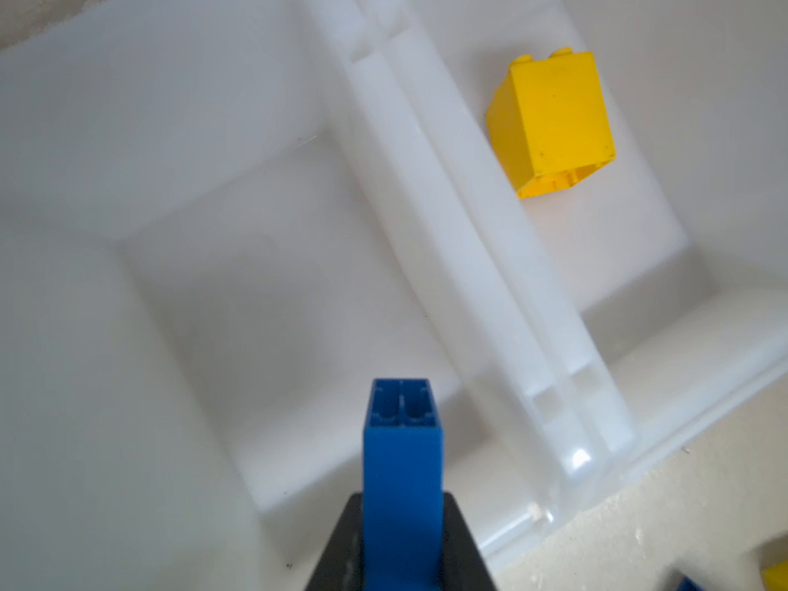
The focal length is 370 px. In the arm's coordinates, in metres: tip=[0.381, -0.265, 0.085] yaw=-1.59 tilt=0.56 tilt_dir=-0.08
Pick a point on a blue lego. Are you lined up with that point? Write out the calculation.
Blue lego: pixel (402, 442)
Spot straight below the gripper: (403, 519)
Offset right in the image ~ 0.000 m
Offset up in the image ~ 0.024 m
Image right, in the arm's axes = (cos(yaw), sin(yaw)) = (cos(-1.59), sin(-1.59)) = (-0.019, -1.000)
Image up, in the arm's axes = (-sin(yaw), cos(yaw)) = (1.000, -0.019)
Move = offset right * image right + offset up * image up = 0.000 * (-0.019, -1.000) + 0.024 * (1.000, -0.019) = (0.024, 0.000) m
Goal = tip + move = (0.381, -0.265) + (0.024, 0.000) = (0.405, -0.265) m
Distance to move = sqrt(0.024**2 + 0.000**2) = 0.024 m
Lined up (within 0.02 m)? 0.024 >= 0.02, so no
